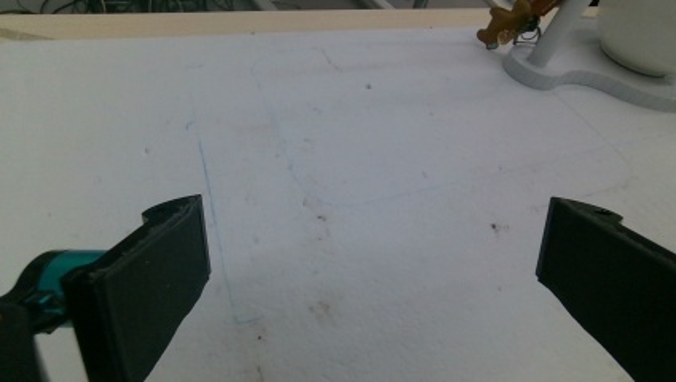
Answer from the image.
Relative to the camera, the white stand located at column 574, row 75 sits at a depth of 14.0 inches.
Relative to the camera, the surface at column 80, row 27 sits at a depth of 11.9 inches.
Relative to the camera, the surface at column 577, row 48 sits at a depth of 15.1 inches.
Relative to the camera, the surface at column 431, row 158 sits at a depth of 10.3 inches.
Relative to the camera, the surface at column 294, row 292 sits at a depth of 7.2 inches.
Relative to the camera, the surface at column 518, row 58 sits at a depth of 13.7 inches.
